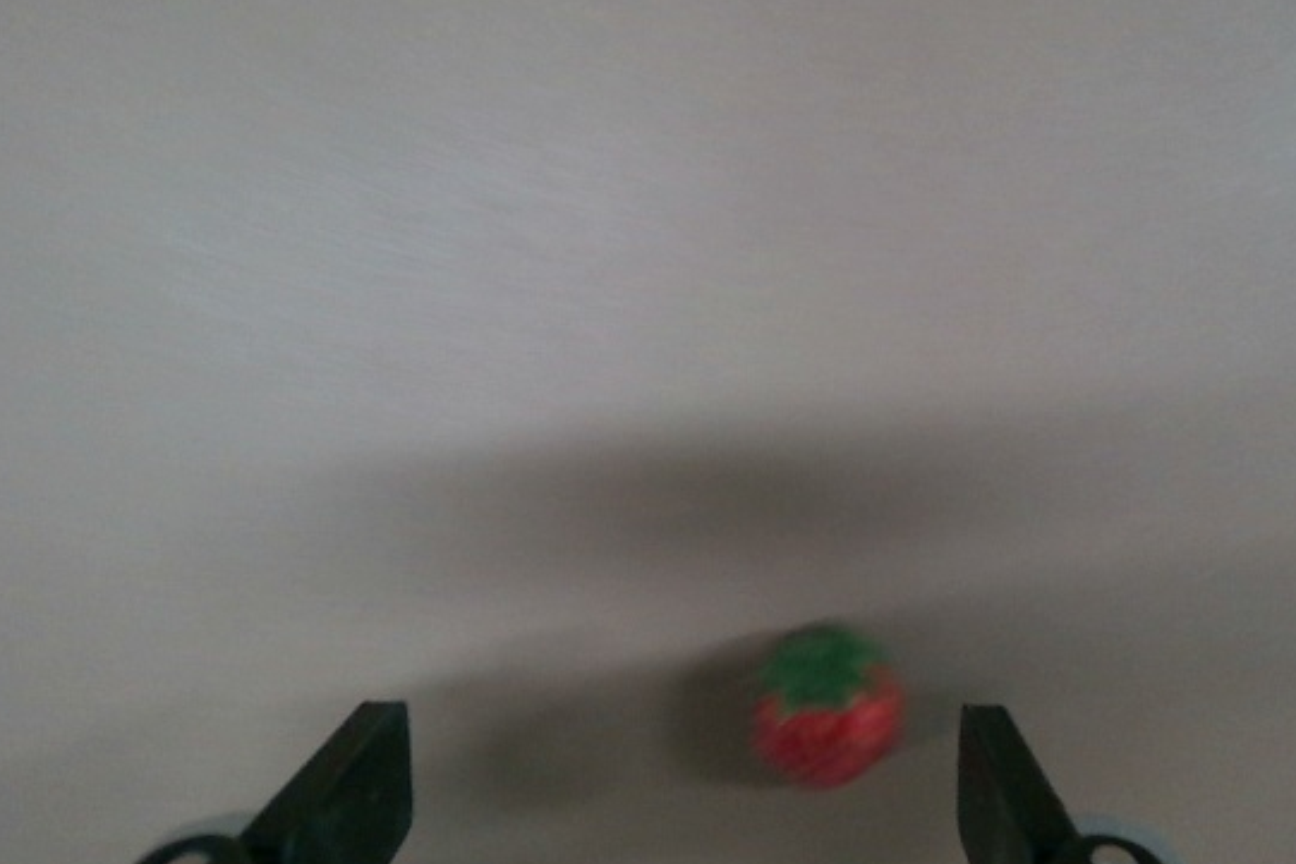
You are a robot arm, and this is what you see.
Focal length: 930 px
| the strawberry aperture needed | 3.1 cm. |
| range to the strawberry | 20.0 cm. |
